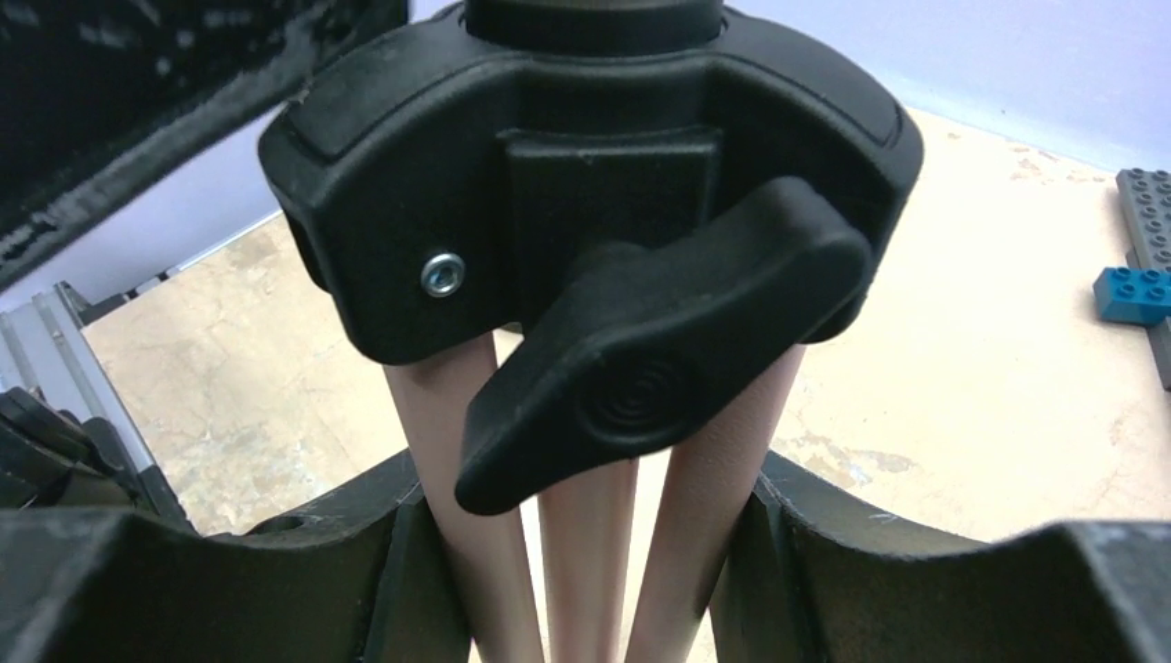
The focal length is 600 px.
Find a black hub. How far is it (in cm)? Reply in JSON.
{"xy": [594, 166], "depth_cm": 5.5}
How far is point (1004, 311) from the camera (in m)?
0.429
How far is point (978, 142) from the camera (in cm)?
55.2
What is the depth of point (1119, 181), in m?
0.478
